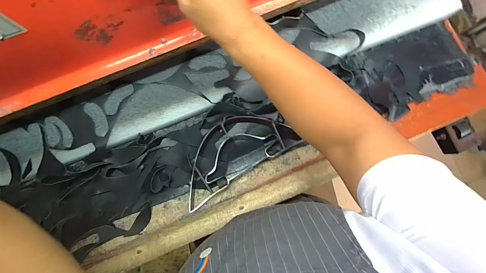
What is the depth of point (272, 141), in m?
0.465
